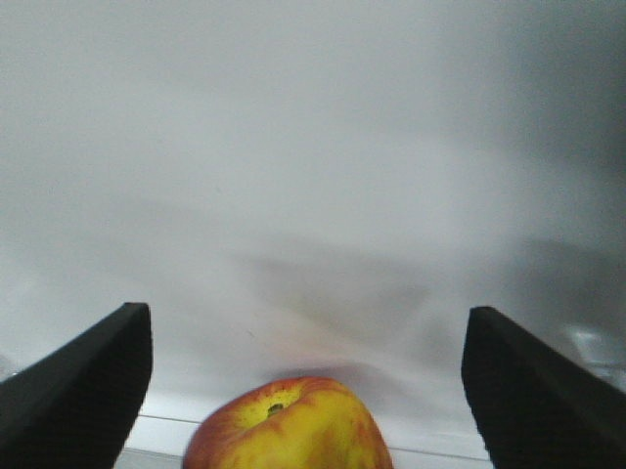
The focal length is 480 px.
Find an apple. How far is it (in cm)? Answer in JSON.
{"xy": [305, 422], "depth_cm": 16.5}
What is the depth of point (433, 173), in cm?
13.0
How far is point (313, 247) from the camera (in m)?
0.162
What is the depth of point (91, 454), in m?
0.090
